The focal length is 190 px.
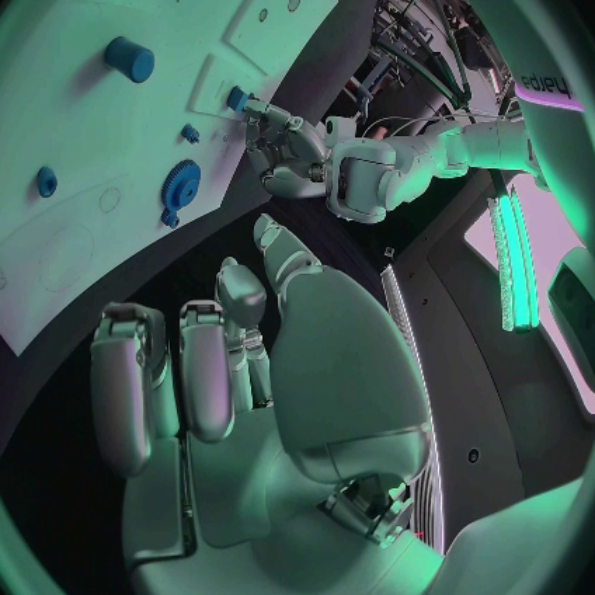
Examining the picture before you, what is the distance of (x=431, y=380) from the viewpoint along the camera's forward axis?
123.8 centimetres

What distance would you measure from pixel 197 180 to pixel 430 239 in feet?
9.271

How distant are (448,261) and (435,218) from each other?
37.33 inches

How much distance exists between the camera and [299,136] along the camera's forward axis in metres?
0.212

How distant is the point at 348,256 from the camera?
2.342 m

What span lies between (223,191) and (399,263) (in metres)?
2.646

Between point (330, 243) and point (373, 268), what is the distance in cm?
100.9

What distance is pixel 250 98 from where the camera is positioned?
196 millimetres

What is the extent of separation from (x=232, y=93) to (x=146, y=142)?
0.108 meters

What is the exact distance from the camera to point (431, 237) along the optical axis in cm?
218.8

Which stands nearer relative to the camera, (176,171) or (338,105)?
(176,171)

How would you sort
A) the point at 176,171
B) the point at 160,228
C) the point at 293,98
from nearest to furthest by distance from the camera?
the point at 176,171 → the point at 160,228 → the point at 293,98

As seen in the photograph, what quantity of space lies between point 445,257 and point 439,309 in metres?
0.634

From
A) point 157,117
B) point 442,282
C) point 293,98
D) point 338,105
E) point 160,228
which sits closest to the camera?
point 157,117

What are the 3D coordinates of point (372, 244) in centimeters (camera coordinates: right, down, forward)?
(105.5, -58.5, 250.7)

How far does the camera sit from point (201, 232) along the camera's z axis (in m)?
0.379

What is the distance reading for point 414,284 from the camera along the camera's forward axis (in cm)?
198.8

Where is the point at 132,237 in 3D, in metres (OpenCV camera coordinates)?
(-0.201, -0.059, 0.173)

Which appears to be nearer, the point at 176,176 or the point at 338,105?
the point at 176,176

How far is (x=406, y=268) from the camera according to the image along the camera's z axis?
7.451ft

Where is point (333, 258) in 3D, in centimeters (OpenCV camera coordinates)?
(37.7, -32.3, 195.5)

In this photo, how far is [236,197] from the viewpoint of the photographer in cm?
43.3

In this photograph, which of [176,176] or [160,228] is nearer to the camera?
[176,176]
